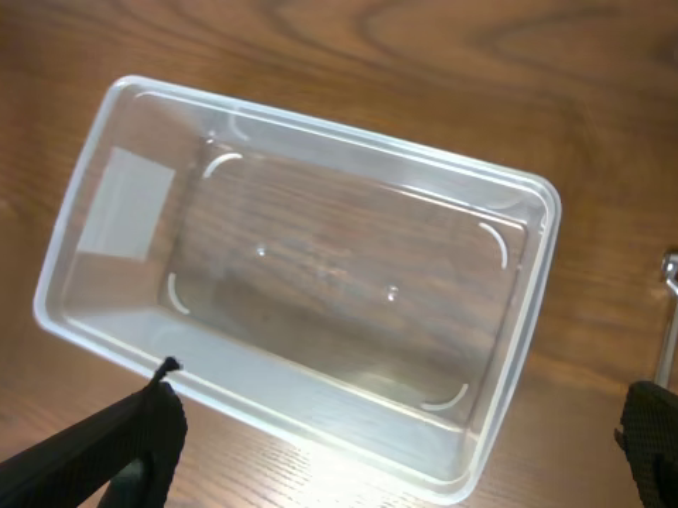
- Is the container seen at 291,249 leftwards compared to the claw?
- Yep
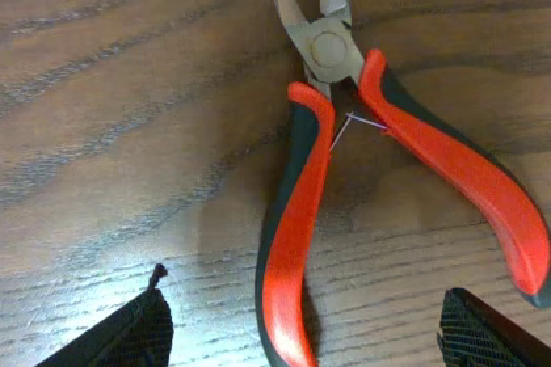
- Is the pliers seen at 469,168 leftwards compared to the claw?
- Nope
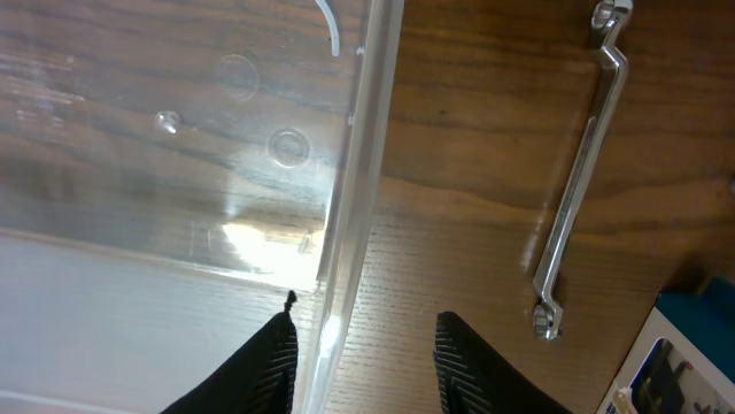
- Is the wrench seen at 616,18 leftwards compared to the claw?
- Nope
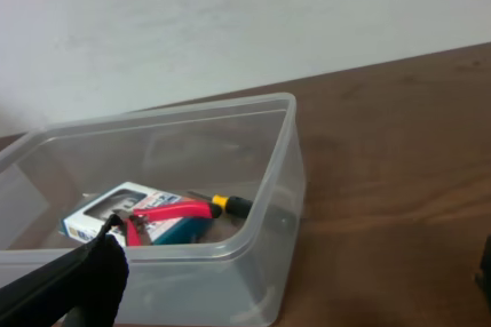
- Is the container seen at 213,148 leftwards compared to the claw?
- Yep
